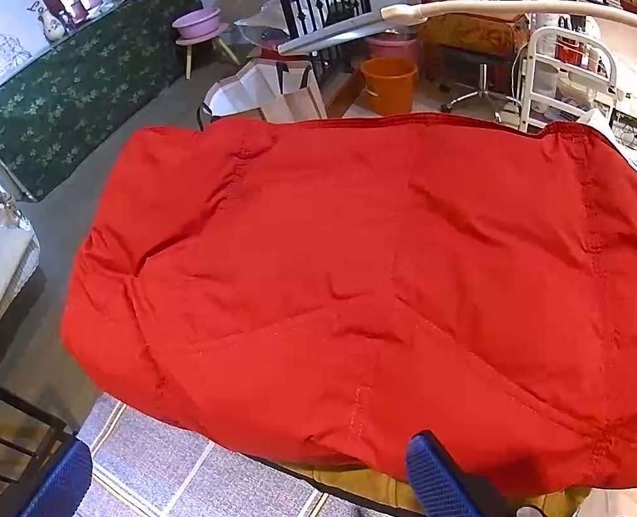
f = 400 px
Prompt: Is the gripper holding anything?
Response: It doesn't clearly appear to be holding anything

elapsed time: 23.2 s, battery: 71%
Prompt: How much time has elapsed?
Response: 23.2 s

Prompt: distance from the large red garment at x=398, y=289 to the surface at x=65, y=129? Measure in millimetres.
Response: 2255 mm

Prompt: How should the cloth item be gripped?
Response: Gently pinch an edge or fold

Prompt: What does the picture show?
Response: A large piece of red fabric, possibly a garment, is spread out in front of the gripper in a cluttered room with an orange bucket, a paper bag and a white cart behind it.

